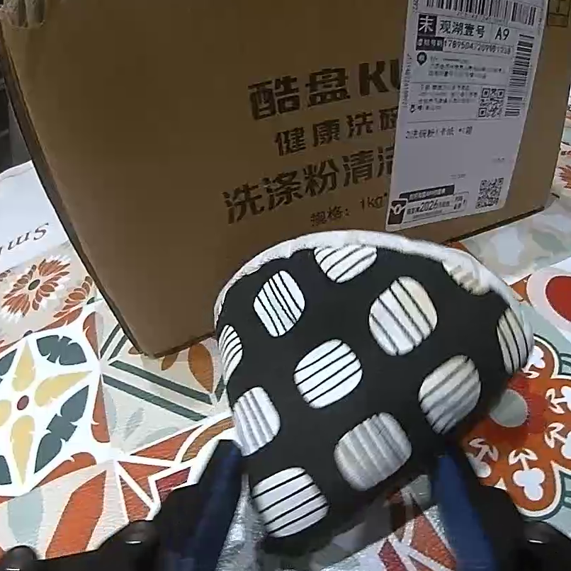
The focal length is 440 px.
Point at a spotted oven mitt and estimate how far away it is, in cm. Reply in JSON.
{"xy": [364, 347], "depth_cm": 10.1}
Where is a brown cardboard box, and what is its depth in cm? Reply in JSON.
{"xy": [132, 57], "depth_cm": 9.1}
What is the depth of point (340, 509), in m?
0.098
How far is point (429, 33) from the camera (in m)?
0.123
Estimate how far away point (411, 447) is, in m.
0.100
